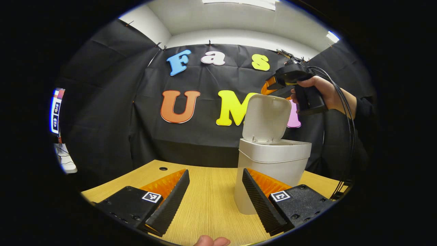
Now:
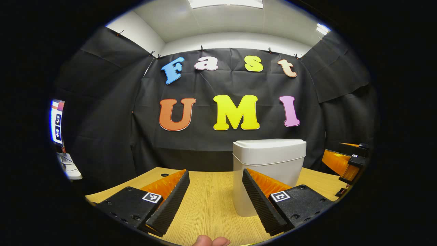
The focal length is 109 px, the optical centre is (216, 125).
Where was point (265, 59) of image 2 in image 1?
[272, 59]
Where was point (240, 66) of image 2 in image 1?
[247, 63]
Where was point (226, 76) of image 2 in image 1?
[232, 72]
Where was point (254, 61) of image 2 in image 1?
[261, 60]
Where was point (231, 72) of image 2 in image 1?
[237, 68]
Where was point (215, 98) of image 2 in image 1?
[220, 93]
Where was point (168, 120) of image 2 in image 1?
[170, 112]
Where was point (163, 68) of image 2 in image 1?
[168, 59]
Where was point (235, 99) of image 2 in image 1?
[240, 96]
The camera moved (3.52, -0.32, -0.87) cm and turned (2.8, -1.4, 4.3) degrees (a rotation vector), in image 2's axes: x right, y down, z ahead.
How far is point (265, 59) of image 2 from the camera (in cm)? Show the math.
In image 1: (272, 59)
Lens distortion: too large to triangulate
Depth by eye ≈ 82.7 cm
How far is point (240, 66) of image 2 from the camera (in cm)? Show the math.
In image 1: (247, 63)
Lens distortion: too large to triangulate
Depth by eye ≈ 81.8 cm
